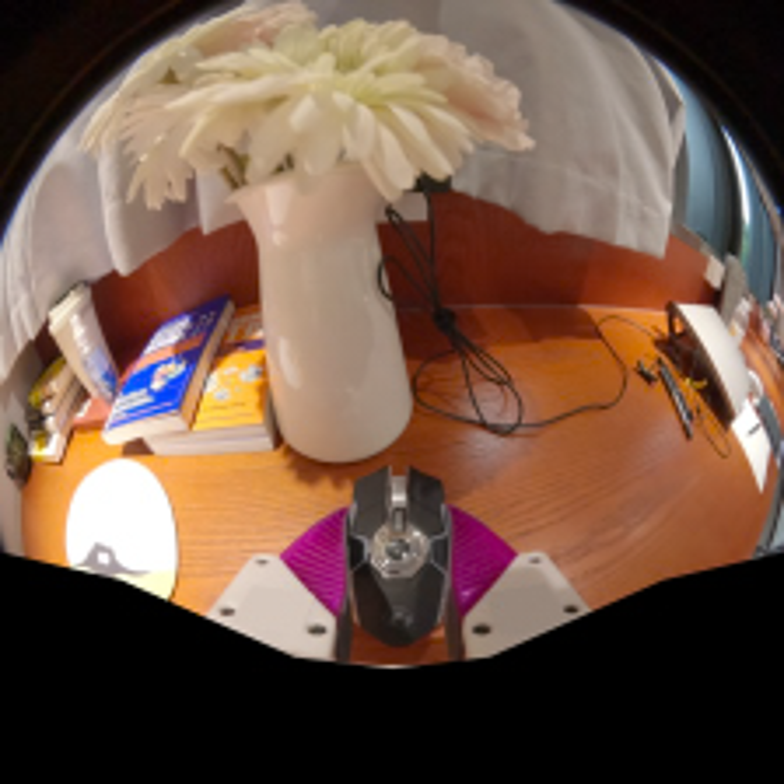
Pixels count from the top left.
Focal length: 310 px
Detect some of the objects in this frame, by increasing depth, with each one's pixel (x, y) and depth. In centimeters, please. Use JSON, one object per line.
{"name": "white vase", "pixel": [341, 390], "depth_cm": 21.3}
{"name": "blue book", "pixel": [162, 386], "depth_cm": 24.5}
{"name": "yellow book", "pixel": [236, 390], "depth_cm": 26.7}

